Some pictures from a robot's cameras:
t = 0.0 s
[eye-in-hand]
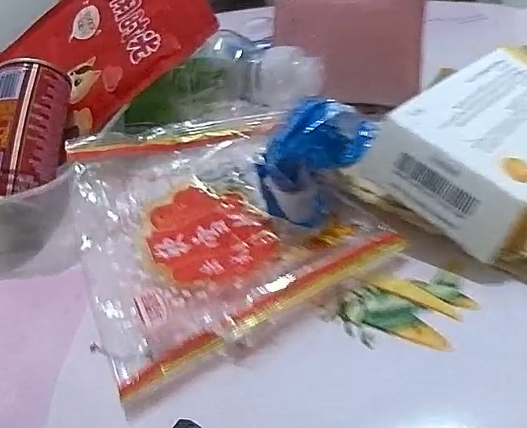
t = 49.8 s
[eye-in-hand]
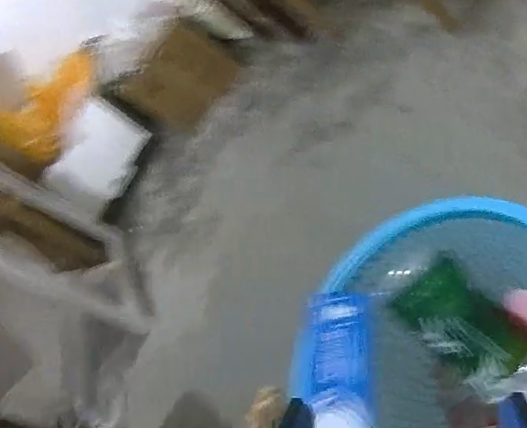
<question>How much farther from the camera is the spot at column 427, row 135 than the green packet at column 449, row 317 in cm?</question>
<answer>39.0 centimeters.</answer>
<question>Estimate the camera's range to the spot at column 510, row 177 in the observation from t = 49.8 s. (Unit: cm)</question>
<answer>53.7 centimeters.</answer>
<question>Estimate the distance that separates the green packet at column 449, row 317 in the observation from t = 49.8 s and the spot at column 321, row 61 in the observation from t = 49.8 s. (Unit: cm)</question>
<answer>90.3 centimeters.</answer>
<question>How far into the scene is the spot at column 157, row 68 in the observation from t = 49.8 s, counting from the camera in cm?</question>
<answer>136.1 centimeters.</answer>
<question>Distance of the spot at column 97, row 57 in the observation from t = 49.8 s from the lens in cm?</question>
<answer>179.4 centimeters.</answer>
